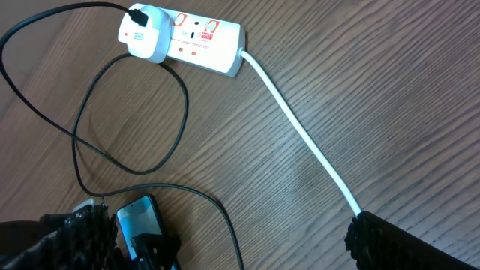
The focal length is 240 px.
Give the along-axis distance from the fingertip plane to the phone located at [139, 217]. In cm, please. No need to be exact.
approximately 20cm
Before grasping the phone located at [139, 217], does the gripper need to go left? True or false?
true
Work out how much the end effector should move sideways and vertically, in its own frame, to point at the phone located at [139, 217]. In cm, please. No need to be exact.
15cm left; 19cm down
